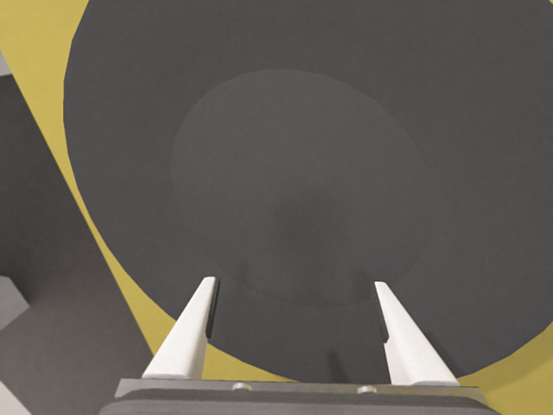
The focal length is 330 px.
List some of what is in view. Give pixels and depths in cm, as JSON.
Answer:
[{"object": "plate", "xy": [324, 169], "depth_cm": 16.5}]

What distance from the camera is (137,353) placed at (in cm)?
238.2

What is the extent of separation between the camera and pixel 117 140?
0.187m

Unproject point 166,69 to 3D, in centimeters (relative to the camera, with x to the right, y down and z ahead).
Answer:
(-5.4, -6.7, 15.9)

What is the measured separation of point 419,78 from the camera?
0.126 meters

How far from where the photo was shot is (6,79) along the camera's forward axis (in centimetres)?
141.7

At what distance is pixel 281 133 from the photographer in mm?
163

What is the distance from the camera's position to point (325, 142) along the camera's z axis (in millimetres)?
157

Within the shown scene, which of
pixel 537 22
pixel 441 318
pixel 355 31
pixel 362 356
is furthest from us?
pixel 362 356

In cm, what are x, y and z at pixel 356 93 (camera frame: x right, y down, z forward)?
(3.5, -4.9, 14.2)

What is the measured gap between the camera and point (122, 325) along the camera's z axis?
7.346 ft

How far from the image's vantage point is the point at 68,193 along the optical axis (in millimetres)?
1681

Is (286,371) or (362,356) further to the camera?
(286,371)

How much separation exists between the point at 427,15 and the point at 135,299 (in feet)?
0.987

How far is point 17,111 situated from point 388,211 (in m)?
1.873

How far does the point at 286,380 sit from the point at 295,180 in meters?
0.200

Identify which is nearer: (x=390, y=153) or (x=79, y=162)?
(x=390, y=153)

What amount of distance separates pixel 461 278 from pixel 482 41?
0.360 feet
